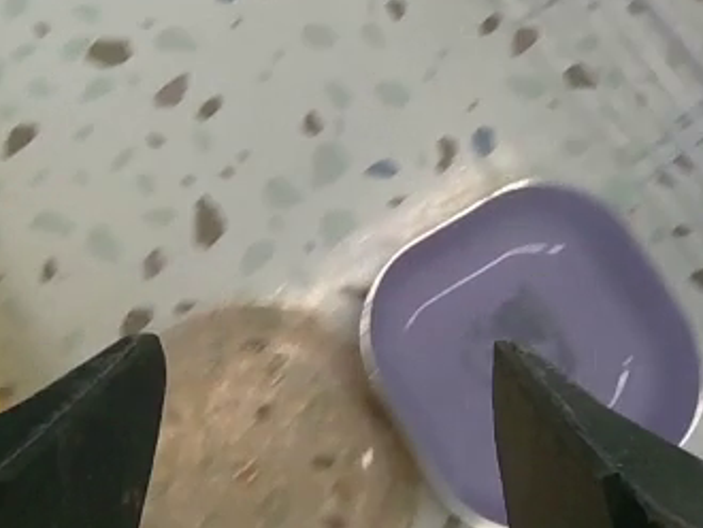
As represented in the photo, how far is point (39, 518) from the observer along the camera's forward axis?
93mm

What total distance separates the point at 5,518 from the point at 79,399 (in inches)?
1.05

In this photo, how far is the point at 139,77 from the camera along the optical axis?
41.9 cm

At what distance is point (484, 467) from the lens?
0.398 metres

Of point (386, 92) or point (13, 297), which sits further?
point (386, 92)

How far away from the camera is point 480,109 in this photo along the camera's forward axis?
439 mm

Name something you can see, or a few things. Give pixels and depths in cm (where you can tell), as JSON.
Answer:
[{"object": "tan plate", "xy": [273, 477], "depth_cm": 38.9}, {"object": "lilac plate", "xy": [540, 337]}]

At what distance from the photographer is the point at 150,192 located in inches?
16.07

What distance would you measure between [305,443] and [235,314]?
0.227 ft

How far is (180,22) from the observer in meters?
0.427

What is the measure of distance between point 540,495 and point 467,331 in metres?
0.302

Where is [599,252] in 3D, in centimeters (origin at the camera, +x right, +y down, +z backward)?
(12.4, -0.6, -41.2)

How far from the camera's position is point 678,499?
3.14 inches

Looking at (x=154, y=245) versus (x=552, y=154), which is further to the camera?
(x=552, y=154)

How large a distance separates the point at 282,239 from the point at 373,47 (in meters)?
0.116

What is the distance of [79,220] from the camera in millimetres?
401

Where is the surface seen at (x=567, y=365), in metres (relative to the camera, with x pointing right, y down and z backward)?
(0.108, 0.050, -0.415)
